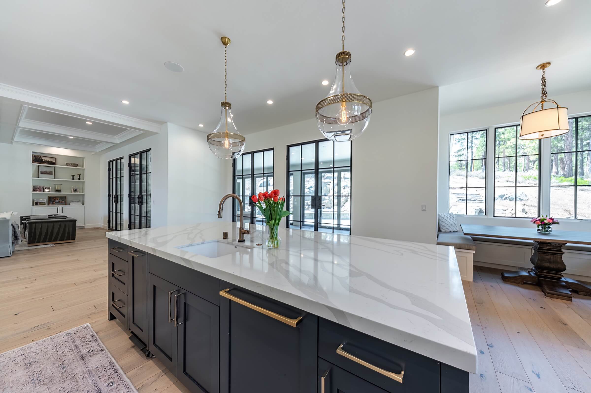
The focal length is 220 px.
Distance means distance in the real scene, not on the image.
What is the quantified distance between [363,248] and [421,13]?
2.14m

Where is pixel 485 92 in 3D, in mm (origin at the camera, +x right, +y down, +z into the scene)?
(3152, -1718, 3680)

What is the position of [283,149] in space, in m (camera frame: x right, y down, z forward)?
(-0.29, -1.09, 5.11)

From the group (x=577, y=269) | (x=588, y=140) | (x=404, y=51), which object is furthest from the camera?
(x=588, y=140)

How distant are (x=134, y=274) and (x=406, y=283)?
72.8 inches

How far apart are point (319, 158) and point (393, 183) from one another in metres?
1.58

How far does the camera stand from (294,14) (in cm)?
200

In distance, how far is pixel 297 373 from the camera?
814 millimetres

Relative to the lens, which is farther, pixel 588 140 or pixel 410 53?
pixel 588 140

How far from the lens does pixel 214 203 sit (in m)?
6.02

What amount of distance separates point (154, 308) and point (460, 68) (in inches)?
160

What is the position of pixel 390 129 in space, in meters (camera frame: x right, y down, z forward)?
(1.58, -1.12, 3.70)

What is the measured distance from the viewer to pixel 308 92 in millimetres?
3504

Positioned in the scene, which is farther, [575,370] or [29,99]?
[29,99]

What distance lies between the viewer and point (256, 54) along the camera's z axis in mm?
2568

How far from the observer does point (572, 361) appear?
5.48 feet

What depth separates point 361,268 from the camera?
3.42 ft

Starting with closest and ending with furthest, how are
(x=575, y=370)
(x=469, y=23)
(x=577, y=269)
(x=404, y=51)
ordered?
(x=575, y=370), (x=469, y=23), (x=404, y=51), (x=577, y=269)

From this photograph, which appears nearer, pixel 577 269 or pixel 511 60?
pixel 511 60

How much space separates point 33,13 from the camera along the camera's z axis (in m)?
1.99

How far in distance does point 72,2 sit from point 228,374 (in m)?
3.07

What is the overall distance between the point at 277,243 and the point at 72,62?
3485 millimetres

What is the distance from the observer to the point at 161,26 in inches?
84.5
